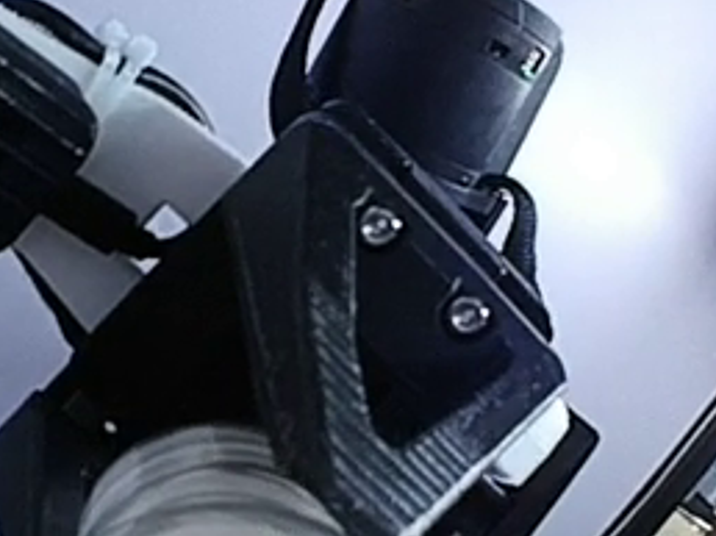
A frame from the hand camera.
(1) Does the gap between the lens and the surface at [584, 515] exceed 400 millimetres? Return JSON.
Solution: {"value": true}
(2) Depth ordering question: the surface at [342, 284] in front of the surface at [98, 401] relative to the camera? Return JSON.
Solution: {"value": true}
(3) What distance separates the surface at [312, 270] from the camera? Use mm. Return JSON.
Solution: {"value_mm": 132}
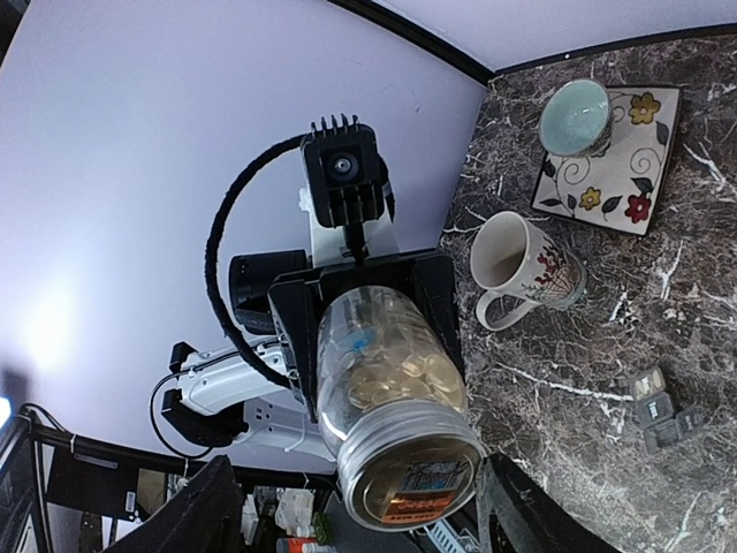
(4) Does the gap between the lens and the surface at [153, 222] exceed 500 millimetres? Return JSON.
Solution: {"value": true}
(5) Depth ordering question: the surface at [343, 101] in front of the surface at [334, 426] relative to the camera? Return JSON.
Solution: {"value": false}
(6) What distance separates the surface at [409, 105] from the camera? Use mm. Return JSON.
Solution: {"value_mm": 751}
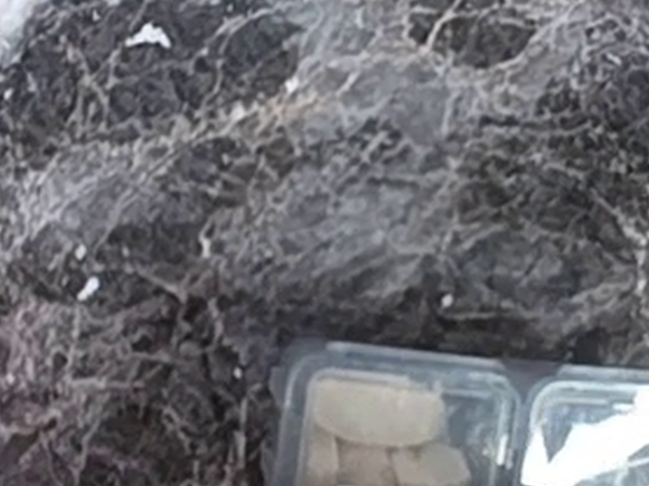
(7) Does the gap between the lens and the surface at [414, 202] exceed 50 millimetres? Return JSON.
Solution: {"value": true}
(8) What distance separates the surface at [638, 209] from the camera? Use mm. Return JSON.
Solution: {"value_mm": 121}
